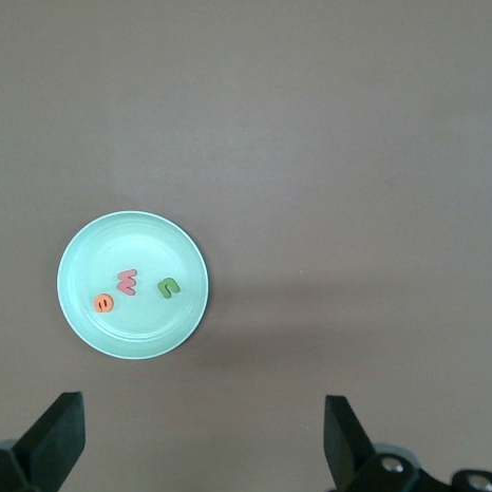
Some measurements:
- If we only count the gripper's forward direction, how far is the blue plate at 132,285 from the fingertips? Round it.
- roughly 15 inches
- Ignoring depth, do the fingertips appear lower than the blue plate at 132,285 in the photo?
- yes
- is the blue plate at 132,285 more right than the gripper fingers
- no
